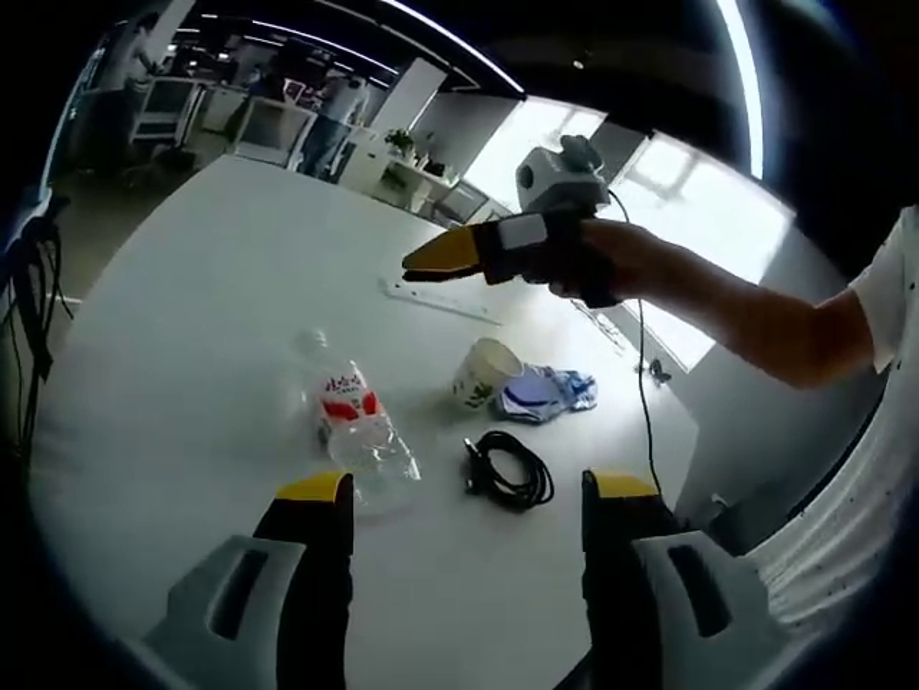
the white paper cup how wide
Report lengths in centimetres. 5.8 cm.
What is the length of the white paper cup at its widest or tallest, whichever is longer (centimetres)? 9.4 cm.
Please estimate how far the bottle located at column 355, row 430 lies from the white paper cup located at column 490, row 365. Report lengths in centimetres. 17.3 cm.
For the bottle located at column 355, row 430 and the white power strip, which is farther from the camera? The white power strip.
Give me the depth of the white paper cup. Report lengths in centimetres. 33.6 cm.
